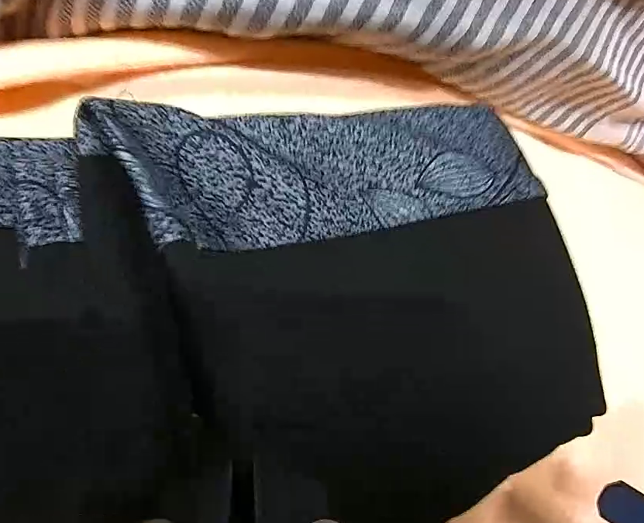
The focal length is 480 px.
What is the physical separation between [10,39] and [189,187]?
11.0 centimetres

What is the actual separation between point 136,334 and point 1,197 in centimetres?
7.2

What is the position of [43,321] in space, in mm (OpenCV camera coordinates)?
(-84, 17, 129)

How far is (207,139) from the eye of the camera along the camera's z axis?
0.574 ft

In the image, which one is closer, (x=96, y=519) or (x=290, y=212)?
(x=96, y=519)

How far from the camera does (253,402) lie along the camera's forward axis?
0.458 ft

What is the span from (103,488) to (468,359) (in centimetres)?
13.7

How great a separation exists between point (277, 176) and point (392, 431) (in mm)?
101

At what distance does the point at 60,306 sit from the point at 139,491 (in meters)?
0.062

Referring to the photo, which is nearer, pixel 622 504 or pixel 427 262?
pixel 622 504

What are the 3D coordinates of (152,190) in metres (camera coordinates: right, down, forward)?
(-0.056, -0.025, 0.154)

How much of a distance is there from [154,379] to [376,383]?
0.073m

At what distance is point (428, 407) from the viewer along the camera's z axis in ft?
0.536

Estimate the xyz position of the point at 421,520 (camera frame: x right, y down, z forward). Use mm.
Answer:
(38, 88, 149)

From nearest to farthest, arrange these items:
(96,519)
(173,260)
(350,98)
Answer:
1. (96,519)
2. (173,260)
3. (350,98)

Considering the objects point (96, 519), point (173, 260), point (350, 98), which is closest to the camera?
point (96, 519)

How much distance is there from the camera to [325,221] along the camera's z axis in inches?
7.11

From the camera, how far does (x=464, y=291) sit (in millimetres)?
193

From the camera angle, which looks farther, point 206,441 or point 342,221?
point 342,221

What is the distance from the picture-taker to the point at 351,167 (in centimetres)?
19.7

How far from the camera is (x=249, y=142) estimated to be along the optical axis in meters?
0.183

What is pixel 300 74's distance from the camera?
22.9 cm

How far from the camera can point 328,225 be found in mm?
181
